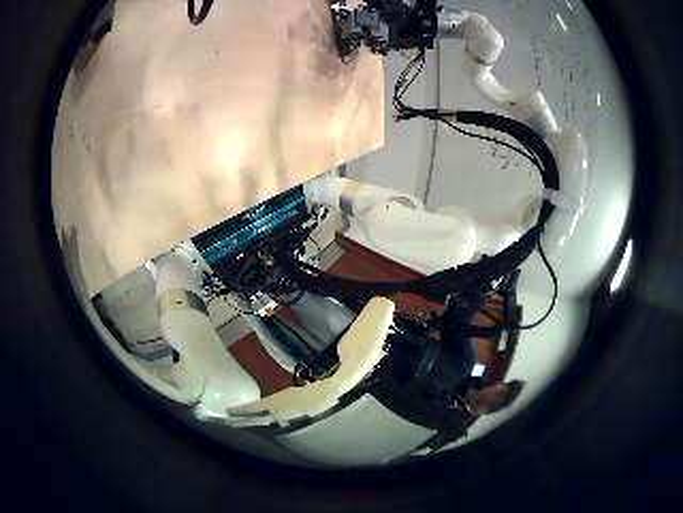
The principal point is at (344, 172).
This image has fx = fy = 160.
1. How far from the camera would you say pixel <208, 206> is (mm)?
I'd say 239 mm.
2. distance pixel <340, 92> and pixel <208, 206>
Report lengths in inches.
Somewhere around 17.1 in.
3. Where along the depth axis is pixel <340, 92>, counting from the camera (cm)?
It's 44.5 cm away.
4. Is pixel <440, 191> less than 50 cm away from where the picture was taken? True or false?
False
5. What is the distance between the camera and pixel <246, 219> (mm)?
It's roughly 357 mm from the lens.
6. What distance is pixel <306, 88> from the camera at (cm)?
The depth is 35.4 cm.
